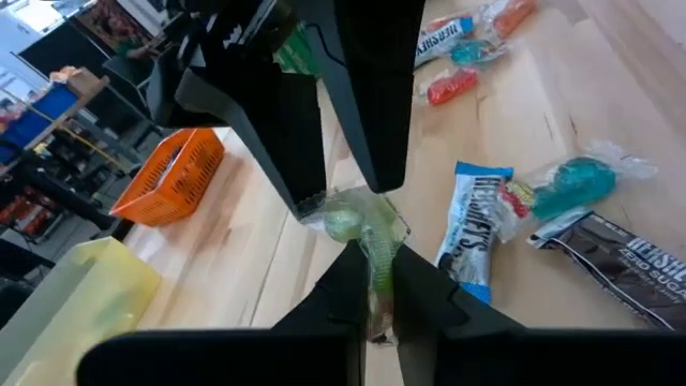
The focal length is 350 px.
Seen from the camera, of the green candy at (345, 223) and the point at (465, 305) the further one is the green candy at (345, 223).
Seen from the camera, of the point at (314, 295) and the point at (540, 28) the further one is the point at (540, 28).
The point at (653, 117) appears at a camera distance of 18.2 centimetres.
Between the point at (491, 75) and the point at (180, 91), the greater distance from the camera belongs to the point at (491, 75).
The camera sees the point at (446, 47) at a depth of 33.6 centimetres.
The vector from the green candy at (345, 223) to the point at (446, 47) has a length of 28.6 centimetres.
